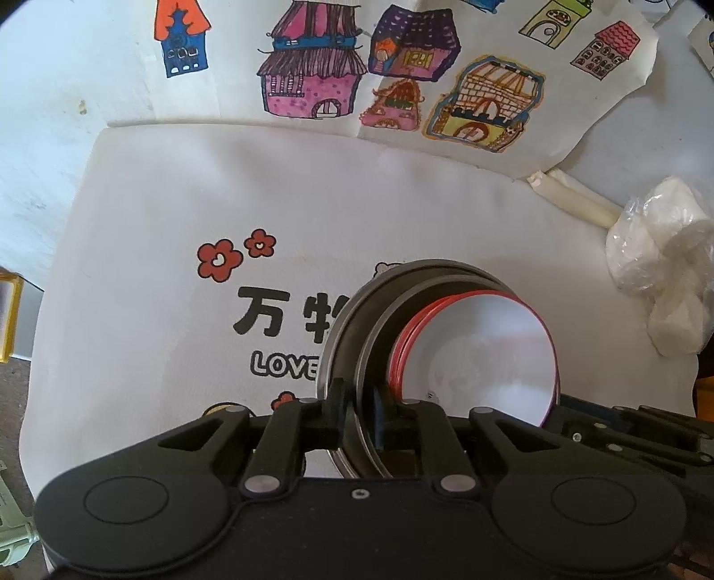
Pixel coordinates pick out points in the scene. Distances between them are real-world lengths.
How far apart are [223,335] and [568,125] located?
0.326 meters

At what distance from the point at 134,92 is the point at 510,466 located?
33.2 centimetres

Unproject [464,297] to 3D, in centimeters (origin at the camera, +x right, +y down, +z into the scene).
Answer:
(4.8, -0.5, 15.0)

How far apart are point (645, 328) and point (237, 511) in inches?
17.40

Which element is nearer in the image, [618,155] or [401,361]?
[401,361]

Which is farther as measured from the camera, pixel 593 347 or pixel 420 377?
pixel 593 347

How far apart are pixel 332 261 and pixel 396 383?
0.117 metres

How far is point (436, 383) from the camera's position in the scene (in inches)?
6.56

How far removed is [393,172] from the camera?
25.9cm

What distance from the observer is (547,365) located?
151mm

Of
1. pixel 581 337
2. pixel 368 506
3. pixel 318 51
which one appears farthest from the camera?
pixel 581 337

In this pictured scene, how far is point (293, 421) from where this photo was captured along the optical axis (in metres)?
0.088

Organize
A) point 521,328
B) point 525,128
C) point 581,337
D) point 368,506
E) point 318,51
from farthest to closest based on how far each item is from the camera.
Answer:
point 581,337, point 525,128, point 318,51, point 521,328, point 368,506

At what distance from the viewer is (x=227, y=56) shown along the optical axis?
175 mm

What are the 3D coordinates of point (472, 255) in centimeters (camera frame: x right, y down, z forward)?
(9.0, -4.2, 25.5)

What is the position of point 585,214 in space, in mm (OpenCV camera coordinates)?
(245, -102, 292)

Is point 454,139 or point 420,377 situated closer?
point 420,377

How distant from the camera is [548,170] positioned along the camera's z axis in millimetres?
284

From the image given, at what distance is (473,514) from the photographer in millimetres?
50

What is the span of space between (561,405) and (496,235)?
163 mm

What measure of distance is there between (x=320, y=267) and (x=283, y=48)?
16.2 cm

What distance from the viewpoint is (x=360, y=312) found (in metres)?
0.166

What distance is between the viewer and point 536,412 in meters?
0.150
